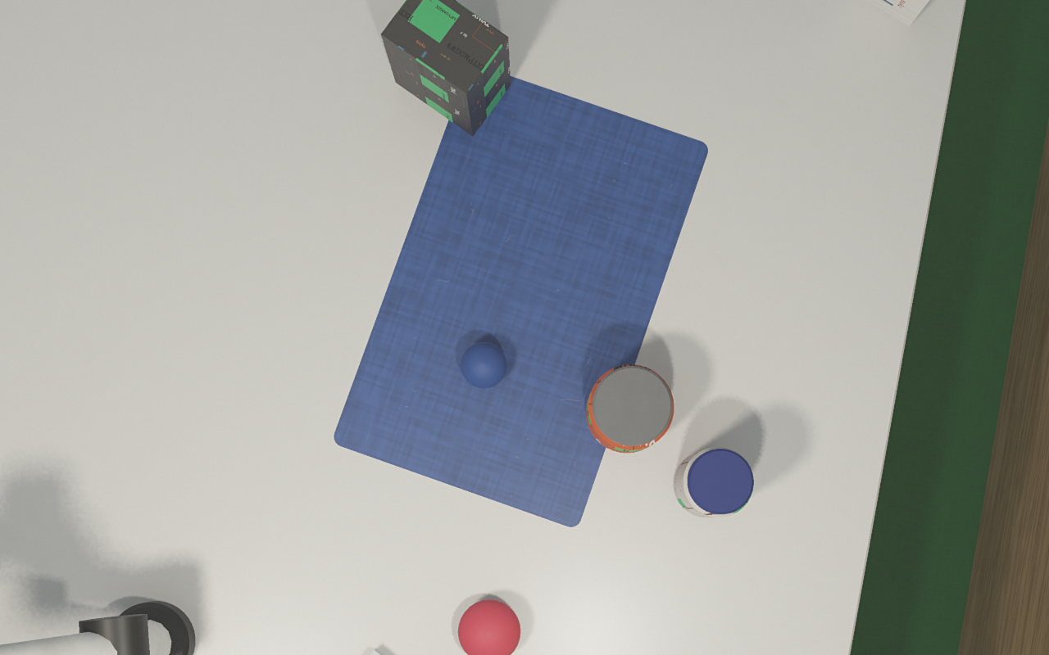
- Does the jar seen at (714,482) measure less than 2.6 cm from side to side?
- Nope.
